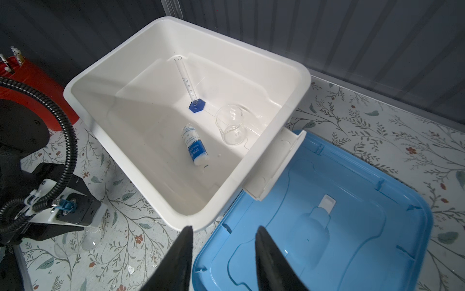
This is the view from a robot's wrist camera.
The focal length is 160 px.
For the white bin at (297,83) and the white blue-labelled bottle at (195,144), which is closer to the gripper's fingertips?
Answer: The white bin
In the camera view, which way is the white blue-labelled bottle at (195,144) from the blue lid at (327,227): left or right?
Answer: Left
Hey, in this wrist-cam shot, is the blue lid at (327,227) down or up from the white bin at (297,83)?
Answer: Down
